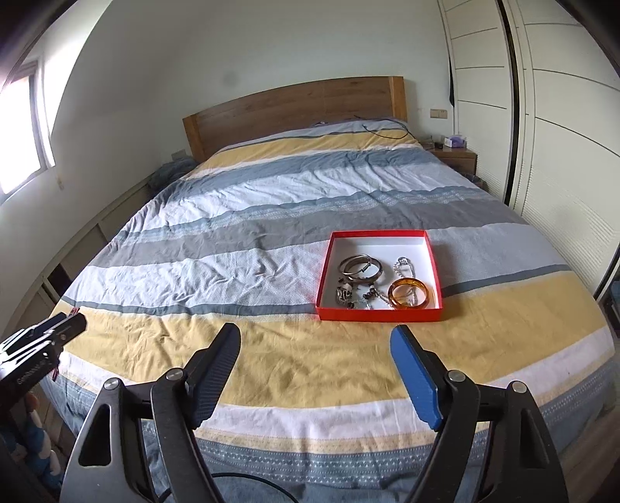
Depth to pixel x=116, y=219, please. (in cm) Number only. 135.8
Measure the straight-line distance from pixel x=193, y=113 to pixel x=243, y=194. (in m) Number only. 1.409
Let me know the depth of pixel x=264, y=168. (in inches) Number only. 47.2
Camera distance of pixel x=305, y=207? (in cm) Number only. 72.1
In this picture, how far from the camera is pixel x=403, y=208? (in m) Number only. 0.618
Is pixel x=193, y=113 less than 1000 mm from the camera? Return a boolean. false
